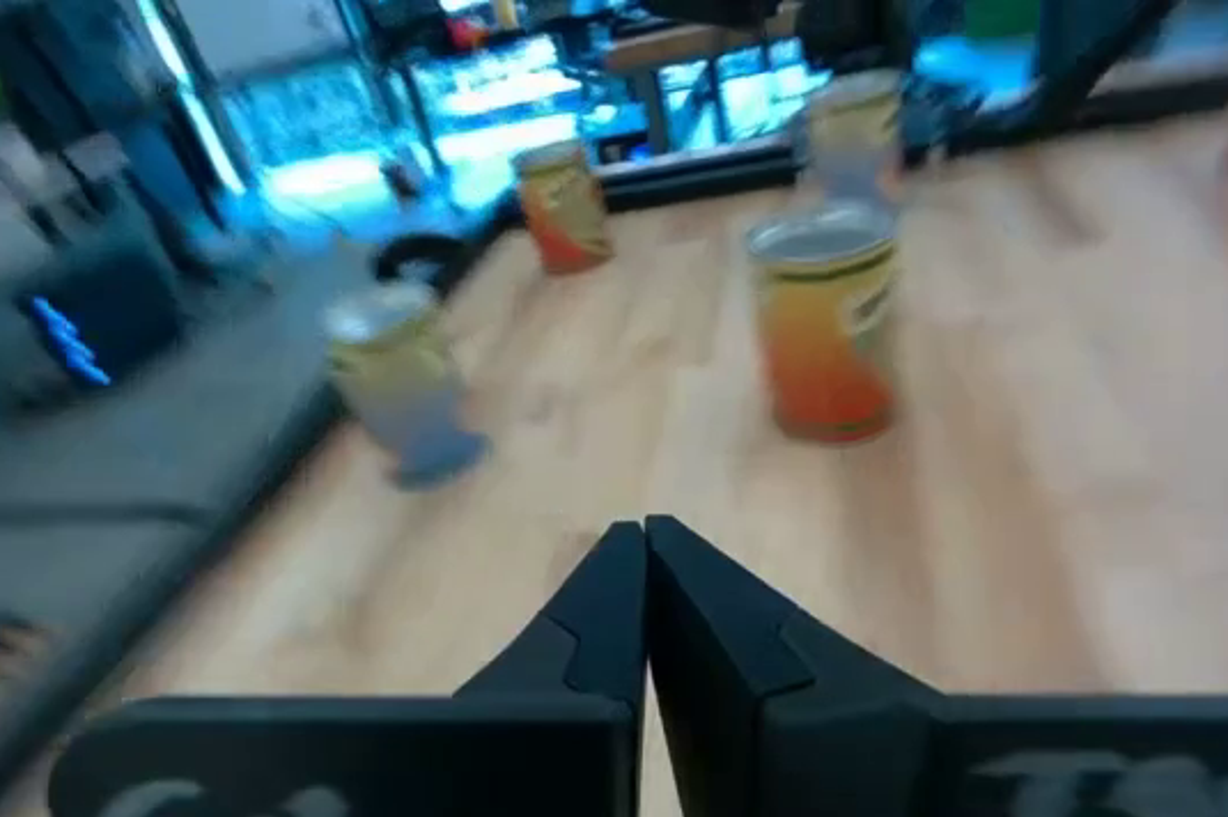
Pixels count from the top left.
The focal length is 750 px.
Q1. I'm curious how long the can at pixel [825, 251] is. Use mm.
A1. About 111 millimetres.

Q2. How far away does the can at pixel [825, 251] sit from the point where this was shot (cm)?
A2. It's about 31.8 centimetres away.

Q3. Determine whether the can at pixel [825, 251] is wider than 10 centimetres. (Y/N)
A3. N

